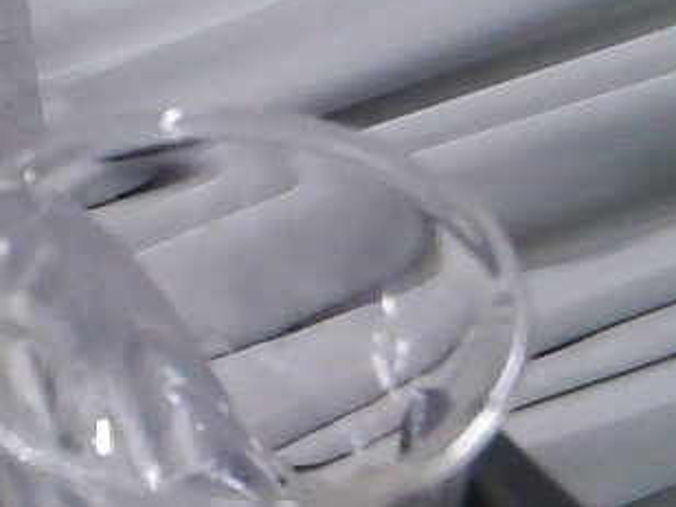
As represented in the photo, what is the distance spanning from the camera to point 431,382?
0.127 m

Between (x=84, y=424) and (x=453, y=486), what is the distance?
34 mm

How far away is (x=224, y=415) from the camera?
0.342 ft

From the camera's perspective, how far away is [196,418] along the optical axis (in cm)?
10.0

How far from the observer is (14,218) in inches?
3.62

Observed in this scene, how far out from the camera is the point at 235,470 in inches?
3.99

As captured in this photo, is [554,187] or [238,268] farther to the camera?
[554,187]

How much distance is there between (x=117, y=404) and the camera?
95 mm

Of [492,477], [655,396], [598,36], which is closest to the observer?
[492,477]

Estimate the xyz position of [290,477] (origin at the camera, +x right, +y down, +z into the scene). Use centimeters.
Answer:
(-0.5, 2.1, 10.5)

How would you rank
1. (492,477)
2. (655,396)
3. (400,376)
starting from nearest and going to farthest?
(492,477), (400,376), (655,396)

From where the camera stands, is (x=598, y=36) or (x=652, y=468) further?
(x=598, y=36)

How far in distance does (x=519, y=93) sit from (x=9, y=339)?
0.555m

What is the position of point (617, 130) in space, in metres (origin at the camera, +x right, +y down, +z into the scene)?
(0.150, -0.067, 0.601)

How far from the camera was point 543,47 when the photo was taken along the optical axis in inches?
26.19

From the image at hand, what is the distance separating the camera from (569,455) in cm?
55.3

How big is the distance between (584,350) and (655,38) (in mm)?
180

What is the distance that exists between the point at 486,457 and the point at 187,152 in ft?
0.164

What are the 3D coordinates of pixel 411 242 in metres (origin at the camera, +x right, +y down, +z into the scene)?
(0.009, -0.001, 0.140)

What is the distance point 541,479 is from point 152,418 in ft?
0.113

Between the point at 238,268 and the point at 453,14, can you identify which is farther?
the point at 453,14

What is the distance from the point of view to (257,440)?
0.111m

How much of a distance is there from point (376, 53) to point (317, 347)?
54.9 centimetres
